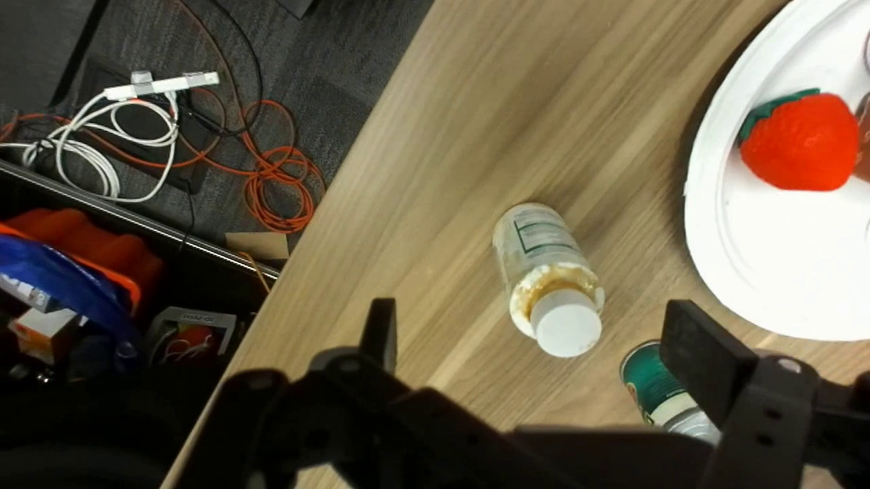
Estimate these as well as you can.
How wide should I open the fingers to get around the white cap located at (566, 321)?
Looks like 26 millimeters.
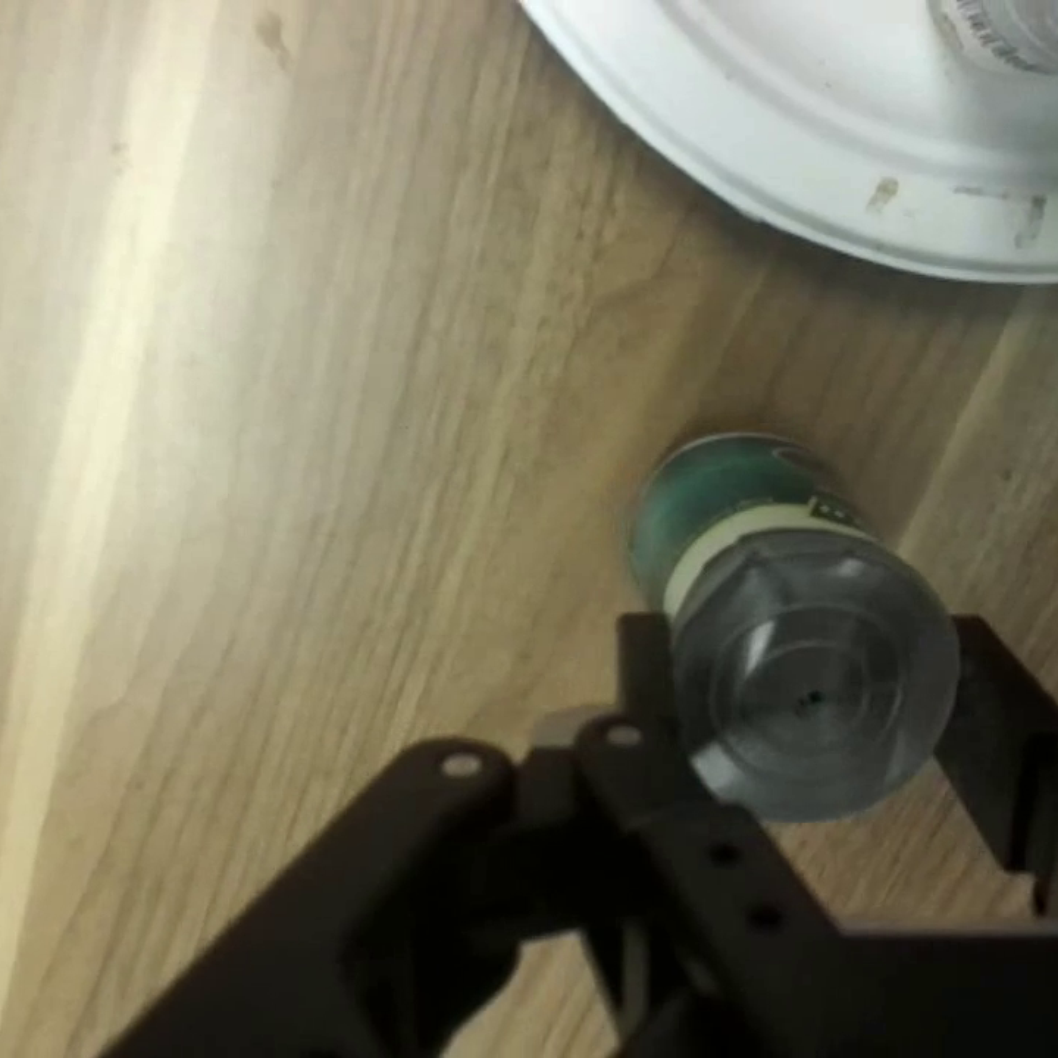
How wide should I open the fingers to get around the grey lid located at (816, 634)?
Looks like 40 millimeters.
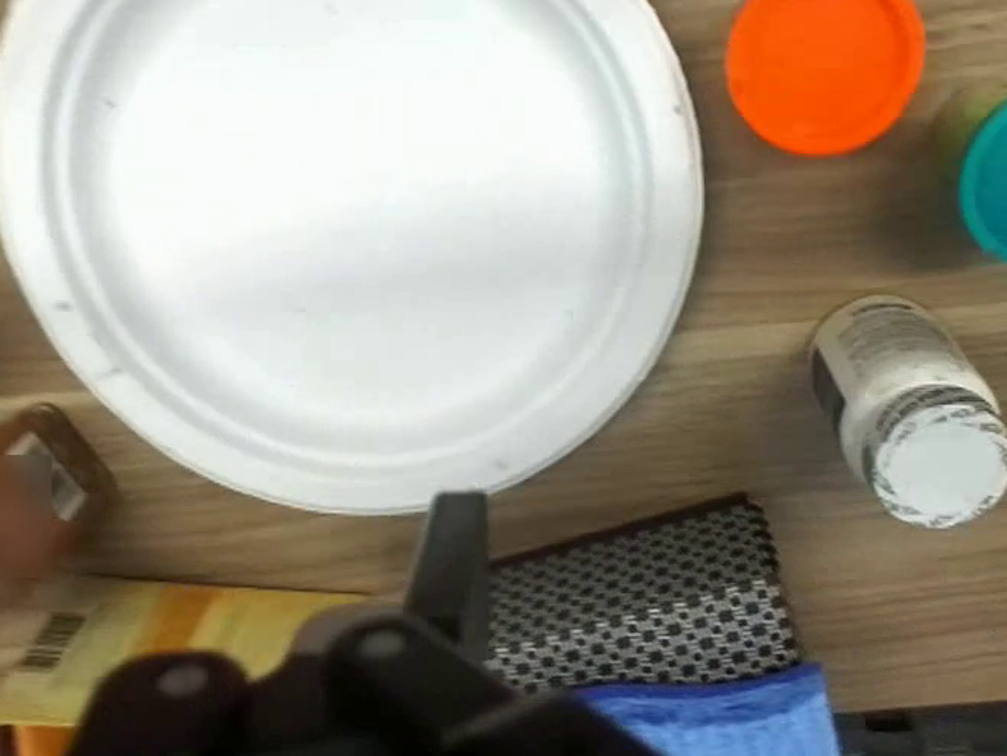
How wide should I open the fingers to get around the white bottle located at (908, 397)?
Looks like 44 millimeters.
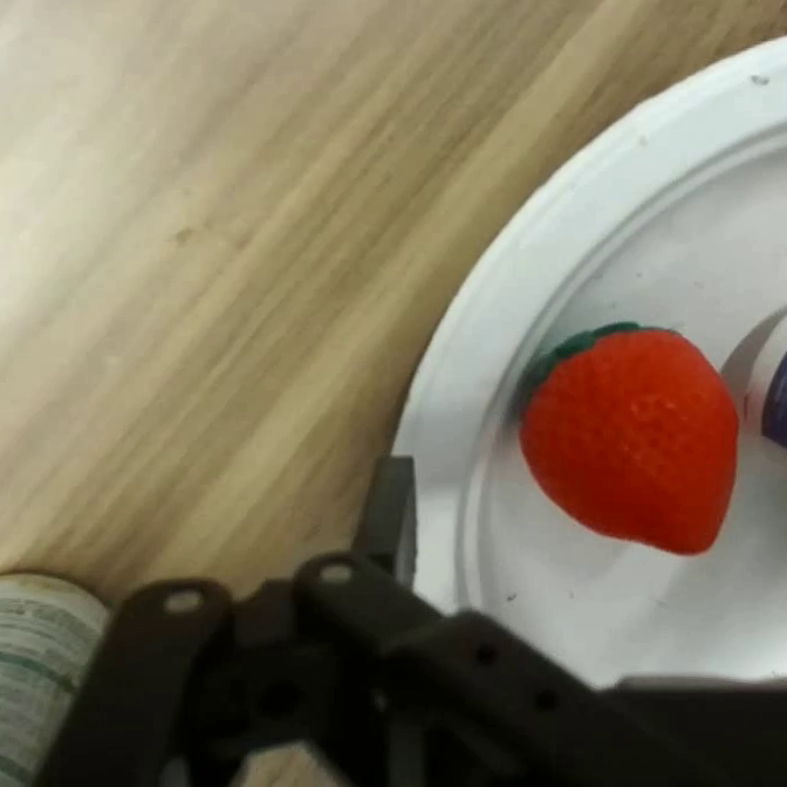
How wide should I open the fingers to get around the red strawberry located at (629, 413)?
Looks like 42 millimeters.
